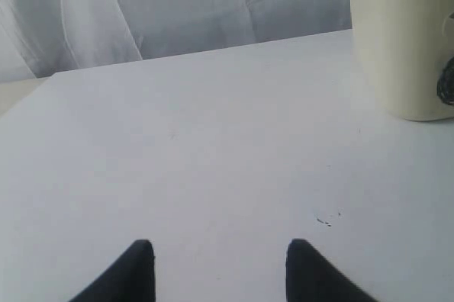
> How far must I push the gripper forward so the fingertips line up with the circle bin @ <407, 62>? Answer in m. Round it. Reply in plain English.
The axial distance from the jaws to the circle bin @ <407, 62> is 0.27 m.
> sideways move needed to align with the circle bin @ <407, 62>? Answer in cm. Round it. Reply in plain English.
The left/right gap between the gripper fingers and the circle bin @ <407, 62> measures 18 cm to the right.
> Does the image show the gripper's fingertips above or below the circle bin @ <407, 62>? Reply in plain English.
The gripper's fingertips appear below the circle bin @ <407, 62> in the image.
